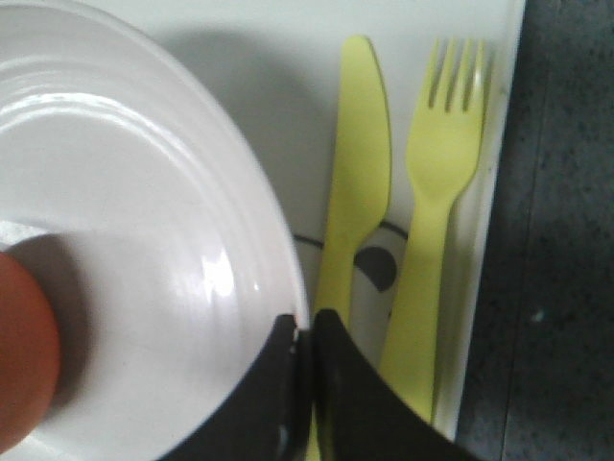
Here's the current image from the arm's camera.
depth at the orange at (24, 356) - 152 millimeters
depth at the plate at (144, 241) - 160 millimeters
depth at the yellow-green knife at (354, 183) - 182 millimeters
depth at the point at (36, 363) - 156 millimeters
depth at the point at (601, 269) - 161 millimeters
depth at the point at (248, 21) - 207 millimeters
